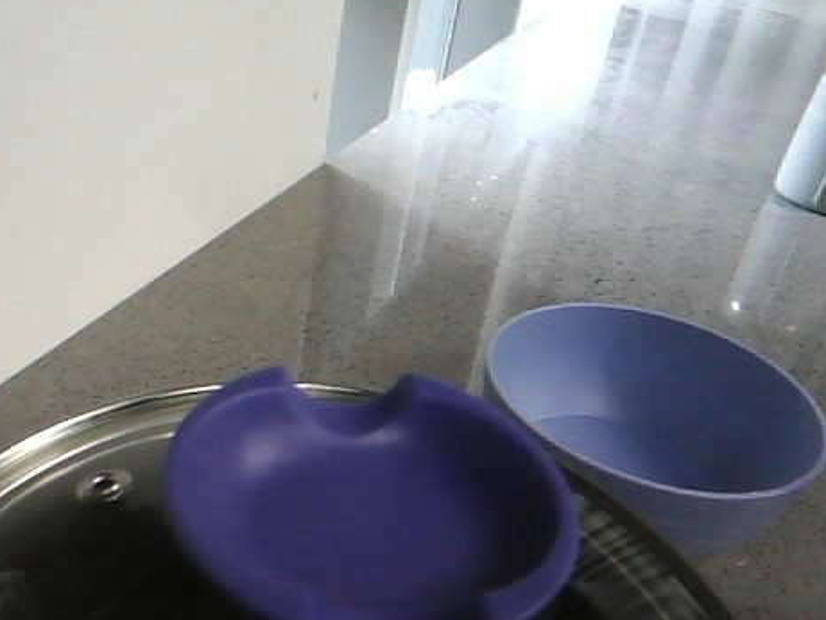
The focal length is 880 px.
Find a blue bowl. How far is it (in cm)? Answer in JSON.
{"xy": [705, 438], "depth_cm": 44.4}
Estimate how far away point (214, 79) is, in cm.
55.7
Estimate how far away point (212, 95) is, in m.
0.56
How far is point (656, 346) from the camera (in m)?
0.46
